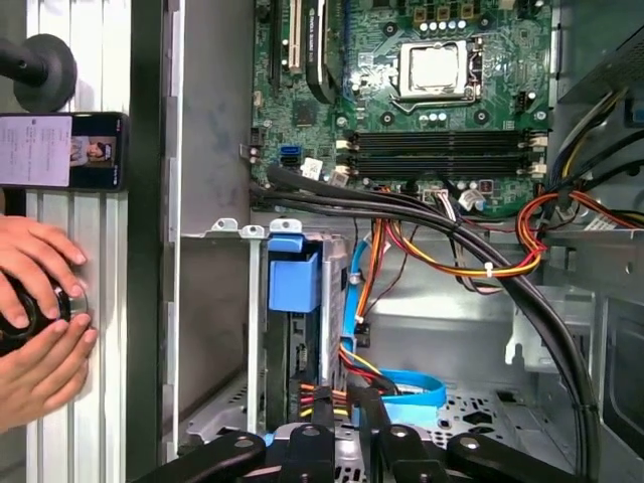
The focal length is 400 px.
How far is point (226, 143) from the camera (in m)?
0.321
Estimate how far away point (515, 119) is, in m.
0.317
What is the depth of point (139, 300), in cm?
20.9
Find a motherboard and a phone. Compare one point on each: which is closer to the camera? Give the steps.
Motherboard: at (408, 96), depth ≈ 32.9 cm
Phone: at (72, 151), depth ≈ 40.7 cm
Compare the depths: 32.9 < 40.7
Answer: motherboard
